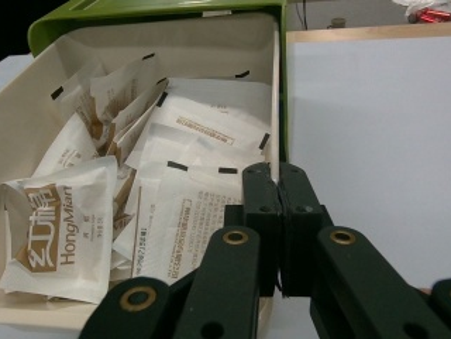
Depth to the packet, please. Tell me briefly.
From where the picture was taken, the packet is about 0.143 m away.
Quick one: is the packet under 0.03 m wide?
No
